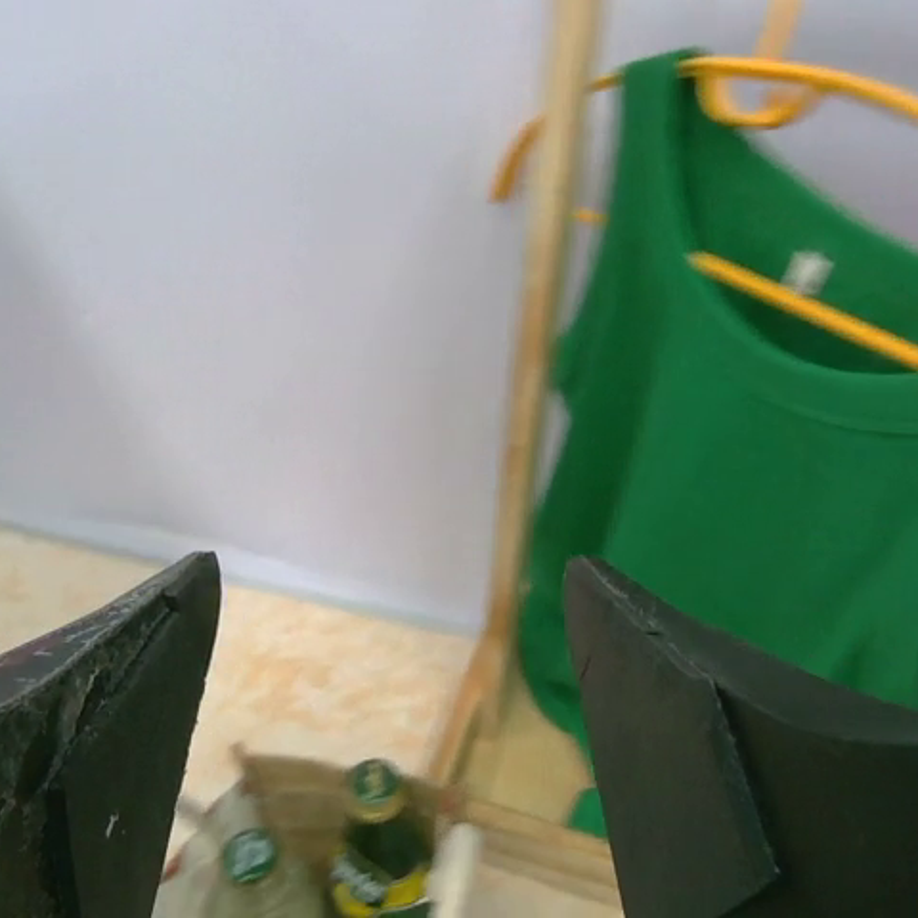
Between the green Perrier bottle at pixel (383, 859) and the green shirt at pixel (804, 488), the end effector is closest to the green shirt.
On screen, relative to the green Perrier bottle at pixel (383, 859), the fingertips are higher.
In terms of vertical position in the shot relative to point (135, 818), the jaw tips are further up.
